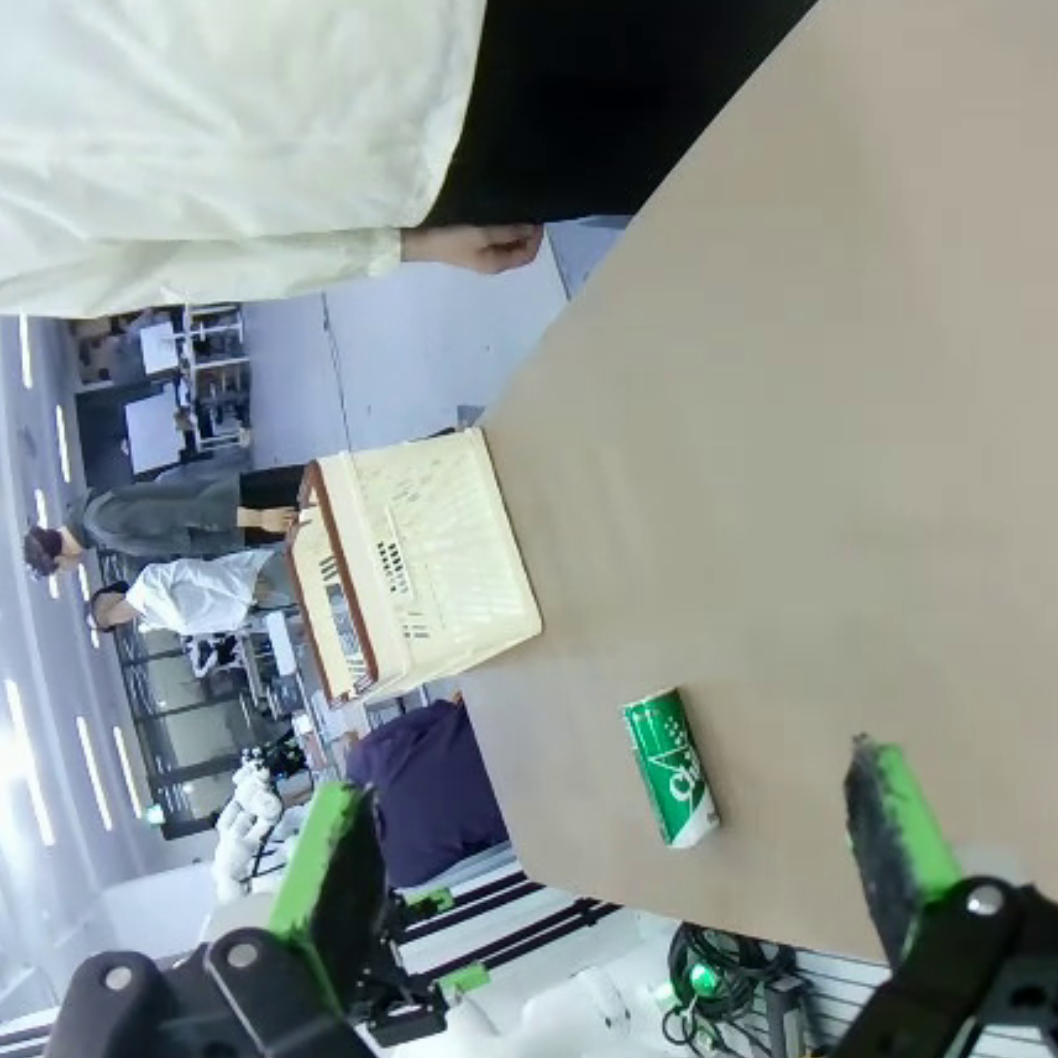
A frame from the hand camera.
Query: Quick check: width of the can?
Result: 5 cm, roughly.
Query: Who's closer to the camera, the can or the basket?
Result: Going with the can.
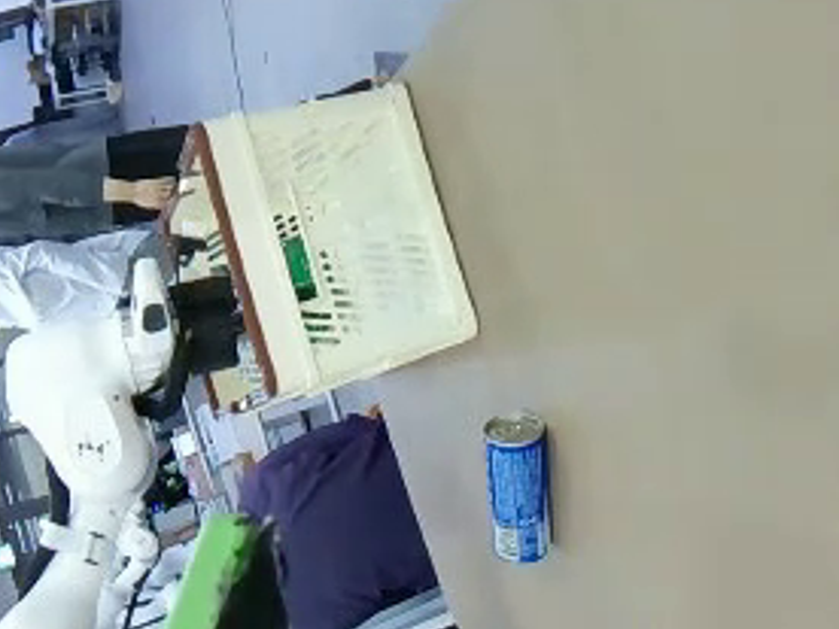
Query: Quick check: width of the basket?
Result: 19 cm, roughly.
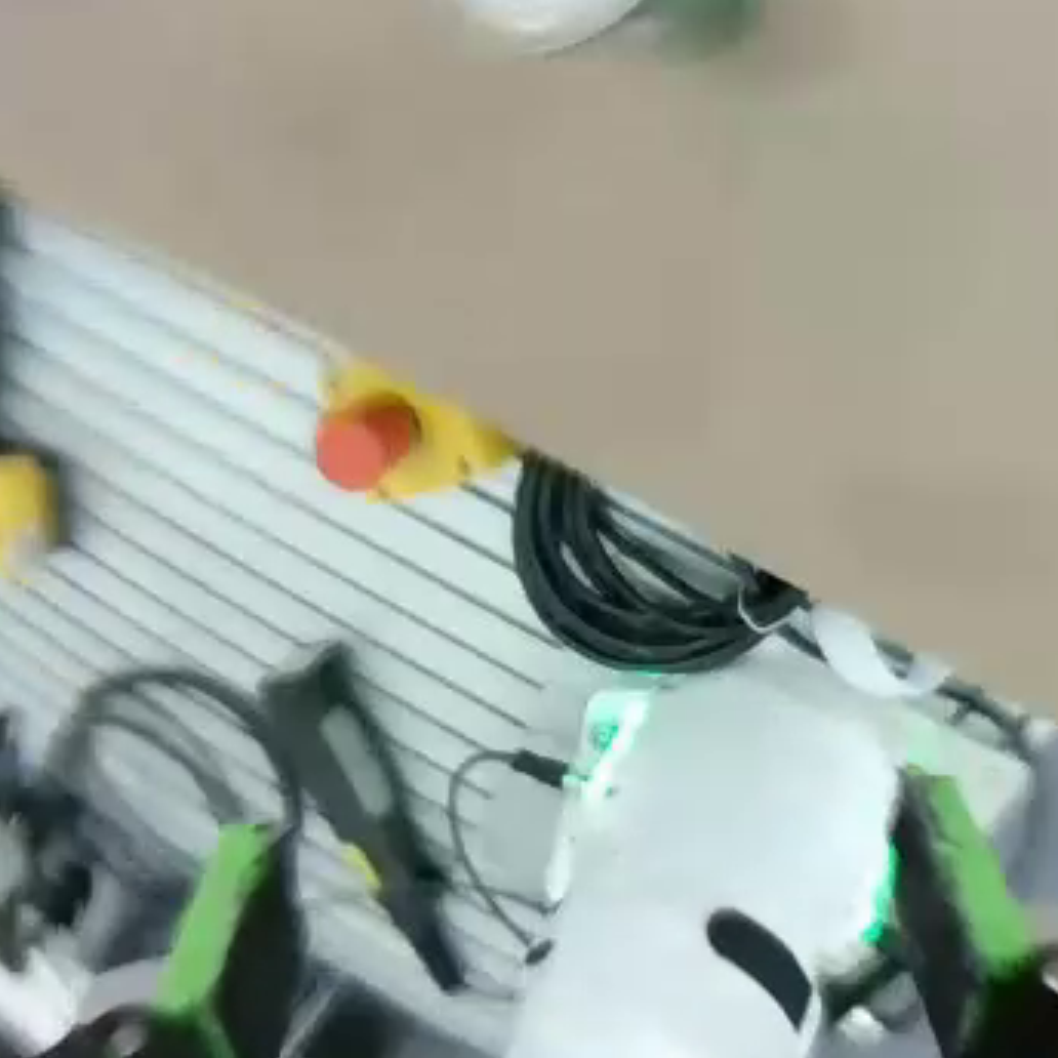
Query: Quick check: width of the red button at pixel <370, 435>?
Result: 5 cm, roughly.
